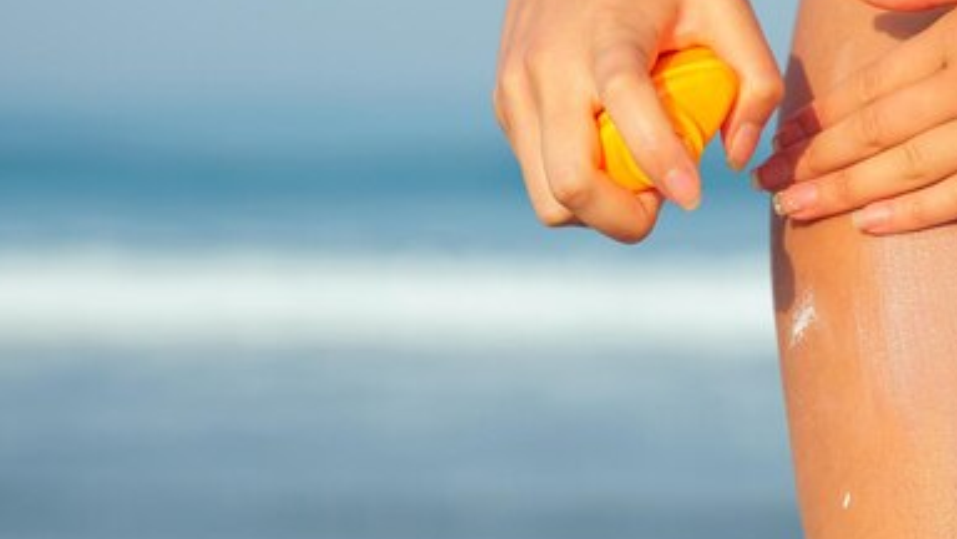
**Question:** Estimate the distance from the camera to the orange spray bottle. Answer in cm. Digits only.
**Answer:** 113.7

